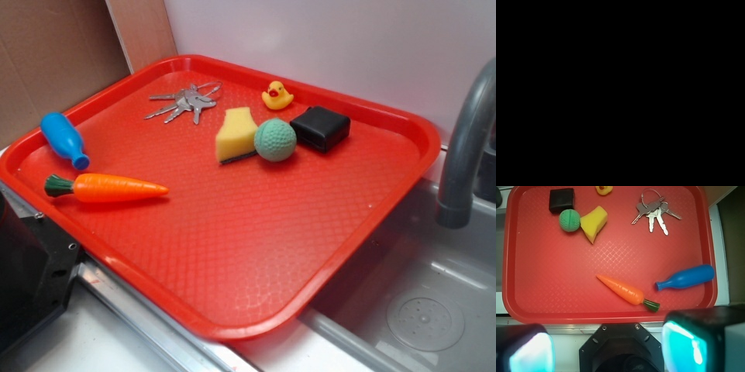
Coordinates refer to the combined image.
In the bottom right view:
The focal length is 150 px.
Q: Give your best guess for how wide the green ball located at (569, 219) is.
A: 0.040 m
